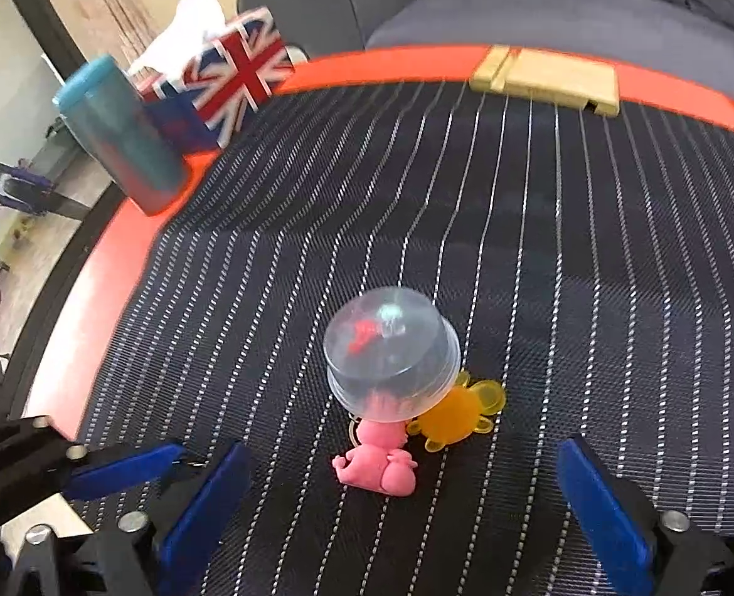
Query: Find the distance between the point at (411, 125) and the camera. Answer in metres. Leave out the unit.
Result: 0.280
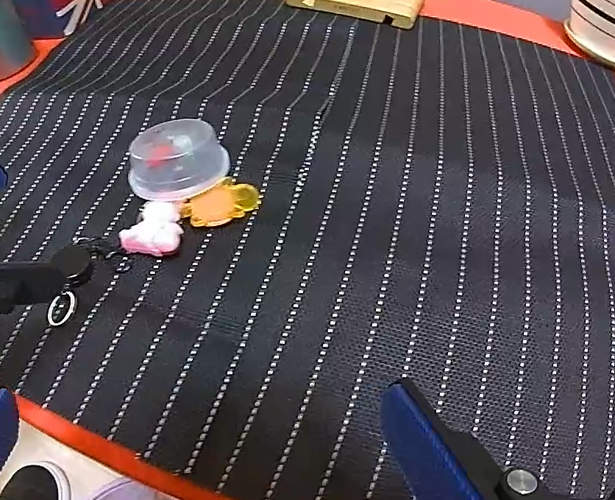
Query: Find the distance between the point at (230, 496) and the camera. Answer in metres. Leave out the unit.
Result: 0.166
